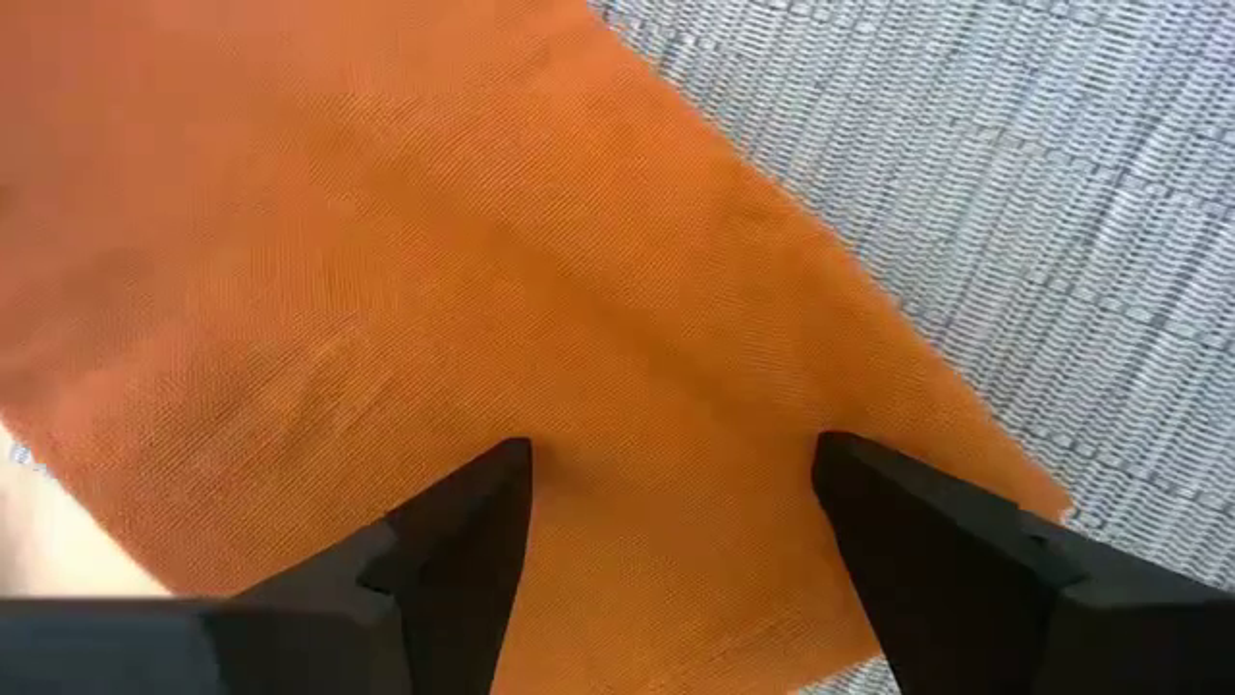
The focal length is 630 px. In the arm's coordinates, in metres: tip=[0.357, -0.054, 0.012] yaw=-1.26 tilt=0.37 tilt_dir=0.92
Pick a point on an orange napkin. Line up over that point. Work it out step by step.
Orange napkin: pixel (392, 242)
Where the gripper would land: (681, 460)
Offset right in the image ≈ -0.055 m
Offset up in the image ≈ 0.040 m
Image right, in the arm's axes = (cos(yaw), sin(yaw)) = (cos(-1.26), sin(-1.26)) = (0.306, -0.952)
Image up, in the arm's axes = (-sin(yaw), cos(yaw)) = (0.952, 0.306)
Move = offset right × image right + offset up × image up = -0.055 × (0.306, -0.952) + 0.040 × (0.952, 0.306) = (0.021, 0.065) m
Target = tip + move = (0.357, -0.054) + (0.021, 0.065) = (0.378, 0.011) m
Distance to move = √(0.021² + 0.065²) = 0.068 m
Lined up before the move (within 0.02 m)? 0.068 ≥ 0.02, so no
